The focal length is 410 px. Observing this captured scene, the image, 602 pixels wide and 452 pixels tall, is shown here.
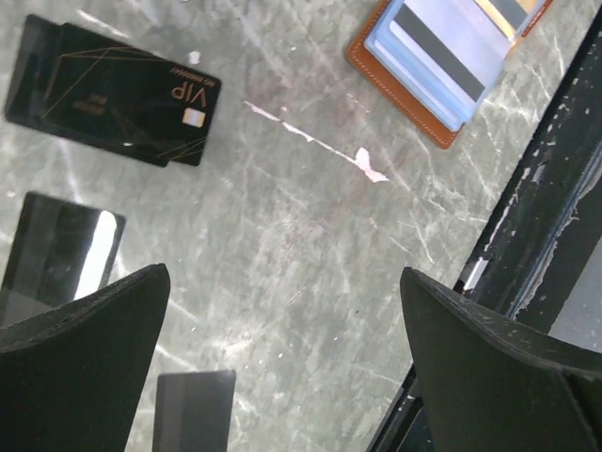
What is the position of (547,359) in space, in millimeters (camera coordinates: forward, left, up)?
(70, -43, -23)

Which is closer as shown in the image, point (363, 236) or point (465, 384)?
point (465, 384)

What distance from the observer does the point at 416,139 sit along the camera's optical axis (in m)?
0.294

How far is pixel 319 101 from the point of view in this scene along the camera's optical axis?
264 mm

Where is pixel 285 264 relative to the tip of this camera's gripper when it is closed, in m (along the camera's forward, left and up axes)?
(0.135, 0.004, -0.008)

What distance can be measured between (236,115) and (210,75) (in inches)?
1.07

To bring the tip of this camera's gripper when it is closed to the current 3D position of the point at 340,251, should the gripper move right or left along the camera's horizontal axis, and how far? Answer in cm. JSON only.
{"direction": "right", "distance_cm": 3.5}

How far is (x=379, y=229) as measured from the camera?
0.302m

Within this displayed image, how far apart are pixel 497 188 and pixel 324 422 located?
0.236m

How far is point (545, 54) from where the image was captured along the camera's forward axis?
1.024 feet

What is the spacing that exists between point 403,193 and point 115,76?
20.4cm

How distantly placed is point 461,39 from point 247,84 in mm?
147

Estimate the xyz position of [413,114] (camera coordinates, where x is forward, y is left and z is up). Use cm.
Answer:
(28.4, -7.9, 7.8)

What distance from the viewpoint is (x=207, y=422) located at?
29.4cm

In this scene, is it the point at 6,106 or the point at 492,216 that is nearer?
the point at 6,106

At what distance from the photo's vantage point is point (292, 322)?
0.297 metres

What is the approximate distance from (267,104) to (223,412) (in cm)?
22.0

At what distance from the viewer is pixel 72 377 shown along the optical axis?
3.44 inches

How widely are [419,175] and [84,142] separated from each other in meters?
0.223

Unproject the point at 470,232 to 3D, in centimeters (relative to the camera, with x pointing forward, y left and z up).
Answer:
(33.0, -13.9, -0.5)

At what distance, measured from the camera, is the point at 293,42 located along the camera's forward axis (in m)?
0.251

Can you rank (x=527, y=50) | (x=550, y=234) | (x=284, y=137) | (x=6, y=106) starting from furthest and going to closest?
(x=550, y=234) → (x=527, y=50) → (x=284, y=137) → (x=6, y=106)

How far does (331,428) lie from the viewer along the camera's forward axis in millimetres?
334

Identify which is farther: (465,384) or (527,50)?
(527,50)

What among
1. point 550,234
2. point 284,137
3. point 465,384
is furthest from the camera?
point 550,234

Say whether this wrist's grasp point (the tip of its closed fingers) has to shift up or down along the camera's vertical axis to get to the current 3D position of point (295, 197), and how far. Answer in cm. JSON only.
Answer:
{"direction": "up", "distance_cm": 3.8}

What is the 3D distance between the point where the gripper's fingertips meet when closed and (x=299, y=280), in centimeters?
14.3
